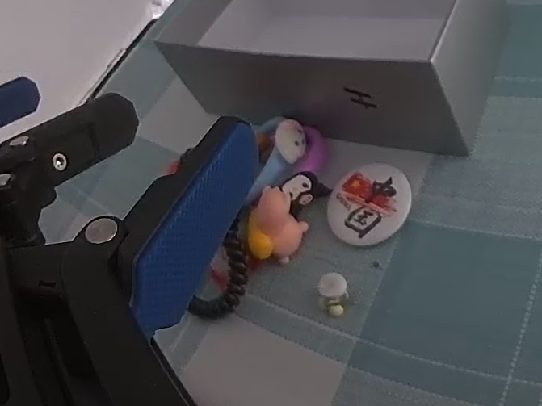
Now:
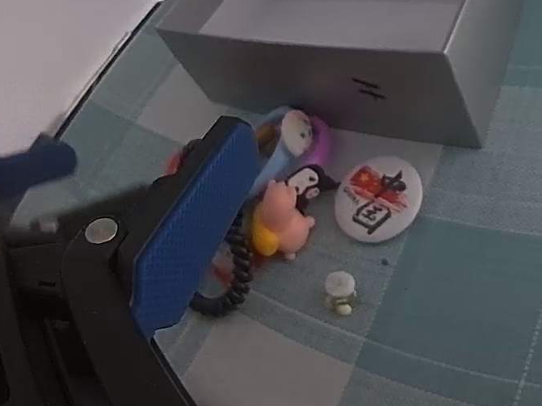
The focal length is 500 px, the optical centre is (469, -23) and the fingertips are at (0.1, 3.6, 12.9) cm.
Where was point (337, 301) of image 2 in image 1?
[329, 302]
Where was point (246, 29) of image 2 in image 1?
[242, 41]
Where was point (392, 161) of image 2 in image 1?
[382, 168]
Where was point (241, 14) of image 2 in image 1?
[237, 28]
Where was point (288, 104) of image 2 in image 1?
[282, 114]
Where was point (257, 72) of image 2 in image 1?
[252, 83]
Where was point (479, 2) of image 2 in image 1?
[465, 15]
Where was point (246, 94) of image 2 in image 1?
[241, 104]
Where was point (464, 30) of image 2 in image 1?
[450, 41]
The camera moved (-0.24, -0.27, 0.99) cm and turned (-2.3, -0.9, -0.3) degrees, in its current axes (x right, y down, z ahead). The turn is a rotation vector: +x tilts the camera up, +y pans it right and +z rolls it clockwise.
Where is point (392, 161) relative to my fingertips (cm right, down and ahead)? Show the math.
Same point in image 1: (382, 168)
Lens distortion: too large to triangulate
Estimated depth ≈ 20.8 cm
Right of the camera ≈ -3.4 cm
Down from the camera ≈ 8.2 cm
Offset = (right, down, depth) - fingertips = (-3.4, 8.2, 20.8) - (0.1, 3.6, 12.9) = (-3.5, 4.6, 7.9) cm
If I closed now, would that point be between the fingertips? no
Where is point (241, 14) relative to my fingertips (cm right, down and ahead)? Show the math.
Same point in image 1: (237, 28)
Lens distortion: too large to triangulate
Estimated depth ≈ 30.1 cm
Right of the camera ≈ -14.9 cm
Down from the camera ≈ 2.5 cm
Offset = (right, down, depth) - fingertips = (-14.9, 2.5, 30.1) - (0.1, 3.6, 12.9) = (-15.0, -1.1, 17.2) cm
If I closed now, would that point be between the fingertips? no
